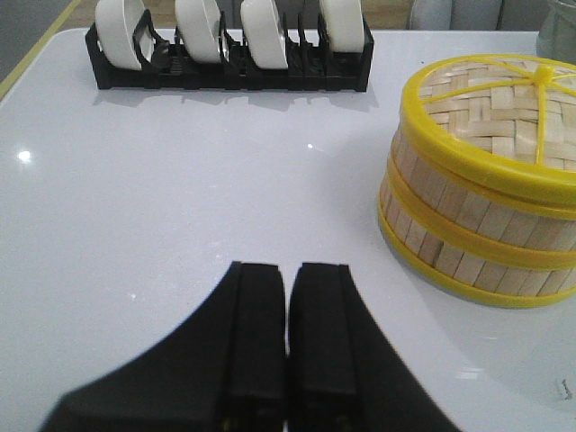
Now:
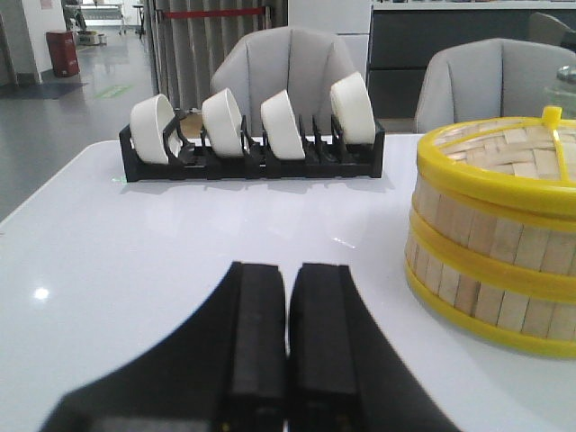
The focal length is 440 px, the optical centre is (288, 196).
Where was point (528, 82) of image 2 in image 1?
out of view
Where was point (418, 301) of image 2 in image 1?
[386, 243]
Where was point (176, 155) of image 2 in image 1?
[149, 58]
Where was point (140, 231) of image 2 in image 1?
[117, 154]
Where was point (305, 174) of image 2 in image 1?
[288, 86]
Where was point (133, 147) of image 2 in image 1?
[101, 49]
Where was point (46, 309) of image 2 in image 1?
[31, 245]
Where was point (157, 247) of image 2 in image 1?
[136, 174]
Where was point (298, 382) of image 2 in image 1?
on the gripper
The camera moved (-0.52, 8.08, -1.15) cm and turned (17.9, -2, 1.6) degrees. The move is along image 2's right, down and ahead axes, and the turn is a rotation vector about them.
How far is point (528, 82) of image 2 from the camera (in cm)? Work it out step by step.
In image 1: out of view, so can't triangulate
Depth by eye ≈ 105.9 cm
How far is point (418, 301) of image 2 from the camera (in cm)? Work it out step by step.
In image 1: (386, 243)
Lens distortion: small
Without the rotation = (386, 243) rotated by (-17.9, 2, -1.6) degrees = (415, 390)
Disparity in y = 390 - 301 = 89 px
Pixels from centre = 390 - 196 = 194 px
Depth = (focal length * move down - pixels from centre * move ahead) / disparity = (440 * 8.08 - 194 * (-1.15)) / 89 = (3555.2 - (-223.1)) / 89 = 3778.3 / 89 = 42.5 cm
